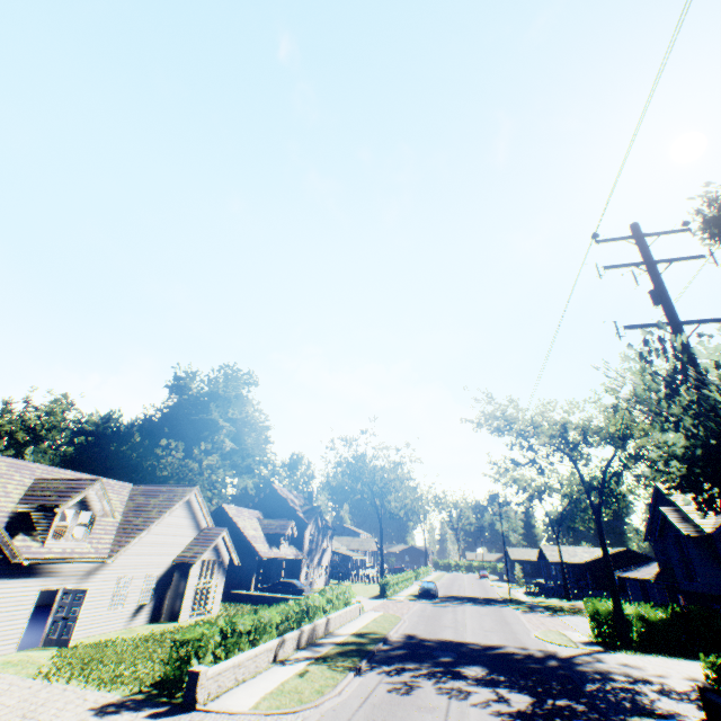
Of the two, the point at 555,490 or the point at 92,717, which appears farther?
the point at 555,490

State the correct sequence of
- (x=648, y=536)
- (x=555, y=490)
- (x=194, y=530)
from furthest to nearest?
1. (x=555, y=490)
2. (x=648, y=536)
3. (x=194, y=530)

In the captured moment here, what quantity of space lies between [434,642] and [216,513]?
24574mm

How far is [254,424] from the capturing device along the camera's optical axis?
75.4 m

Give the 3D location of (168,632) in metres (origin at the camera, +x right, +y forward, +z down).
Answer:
(-10.19, 19.12, 14.43)

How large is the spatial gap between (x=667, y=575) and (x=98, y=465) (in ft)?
233

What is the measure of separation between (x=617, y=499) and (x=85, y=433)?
79129 millimetres

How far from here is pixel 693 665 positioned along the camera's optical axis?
19078 mm

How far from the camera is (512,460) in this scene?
29547 mm

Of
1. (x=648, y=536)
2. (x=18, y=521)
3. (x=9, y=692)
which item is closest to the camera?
(x=9, y=692)

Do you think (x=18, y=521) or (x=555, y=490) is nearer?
(x=18, y=521)

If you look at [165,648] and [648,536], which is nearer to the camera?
[165,648]

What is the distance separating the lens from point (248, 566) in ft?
109

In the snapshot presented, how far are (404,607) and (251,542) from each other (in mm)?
15158

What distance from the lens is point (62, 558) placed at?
54.5 feet

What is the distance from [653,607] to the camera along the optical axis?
23016 millimetres

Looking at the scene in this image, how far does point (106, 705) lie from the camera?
10703 mm

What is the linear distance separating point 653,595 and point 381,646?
3296 cm

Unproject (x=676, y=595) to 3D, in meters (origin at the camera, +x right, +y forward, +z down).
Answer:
(27.58, 31.47, 20.50)

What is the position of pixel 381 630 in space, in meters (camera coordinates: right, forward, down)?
(1.30, 22.45, 16.80)

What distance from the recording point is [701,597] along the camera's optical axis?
92.4ft

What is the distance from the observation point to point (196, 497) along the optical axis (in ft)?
83.9

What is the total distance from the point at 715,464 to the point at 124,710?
16995 mm
